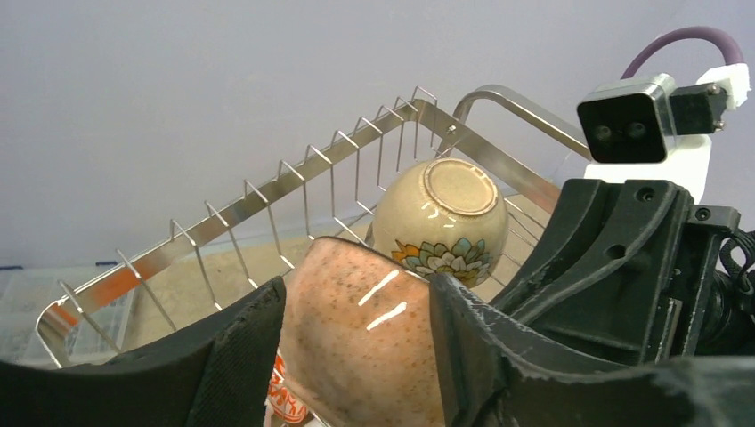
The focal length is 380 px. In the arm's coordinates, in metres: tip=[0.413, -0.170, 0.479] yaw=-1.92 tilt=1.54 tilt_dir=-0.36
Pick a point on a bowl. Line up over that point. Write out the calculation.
Bowl: pixel (357, 350)
Where the gripper would land: (361, 289)
Error right in the image ≈ 0.001 m
Error up in the image ≈ -0.021 m
Image right, in the arm's axes = (cos(yaw), sin(yaw)) = (cos(-1.92), sin(-1.92)) = (-0.342, -0.940)
Image up, in the arm's axes = (-sin(yaw), cos(yaw)) = (0.940, -0.342)
Move = error right * image right + error up * image up = 0.001 * (-0.342, -0.940) + (-0.021) * (0.940, -0.342) = (-0.020, 0.006) m
Goal = tip + move = (0.413, -0.170) + (-0.020, 0.006) = (0.393, -0.164) m
Length of the move = sqrt((-0.020)^2 + 0.006^2) = 0.021 m
Lined up to begin with (within 0.02 m)? 0.021 >= 0.02, so no
